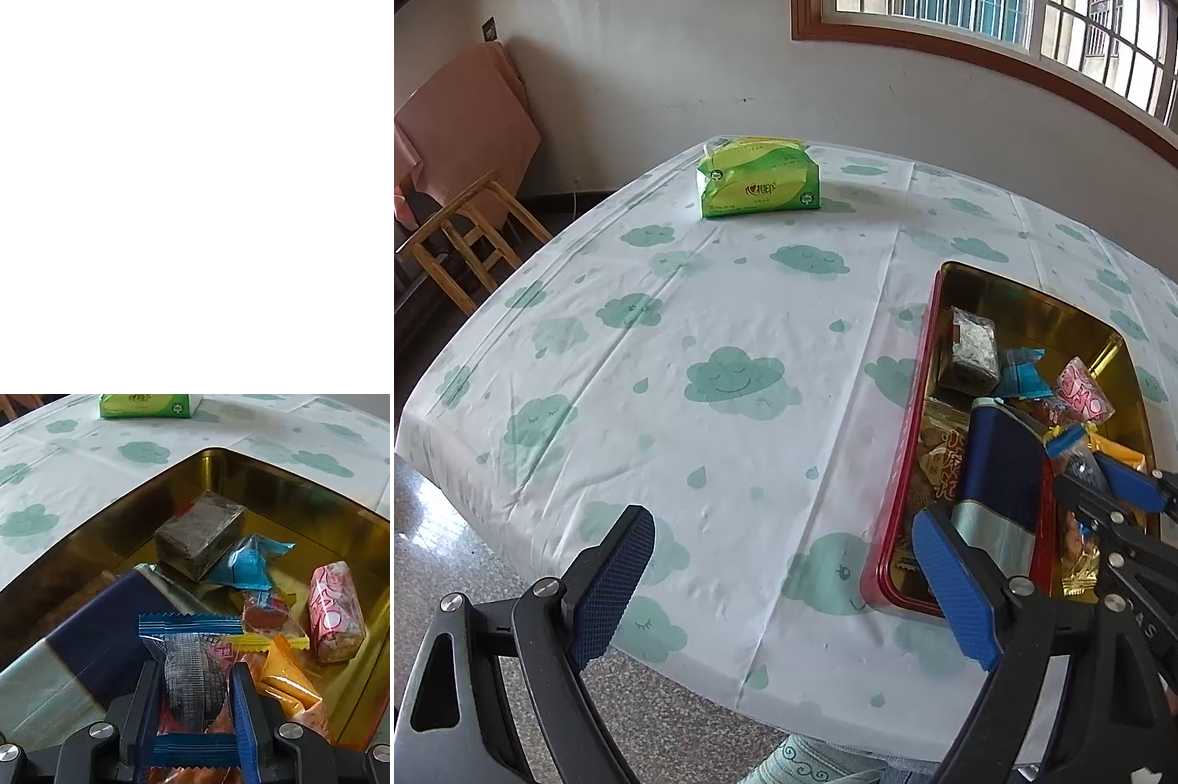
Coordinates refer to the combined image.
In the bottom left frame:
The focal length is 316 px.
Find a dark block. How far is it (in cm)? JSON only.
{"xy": [199, 537], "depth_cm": 19.1}
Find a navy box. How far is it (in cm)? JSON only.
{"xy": [95, 645], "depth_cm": 13.8}
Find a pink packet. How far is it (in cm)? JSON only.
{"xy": [335, 611], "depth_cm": 15.2}
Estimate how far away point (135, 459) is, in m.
0.311
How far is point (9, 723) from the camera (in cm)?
11.4
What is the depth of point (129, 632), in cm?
14.4
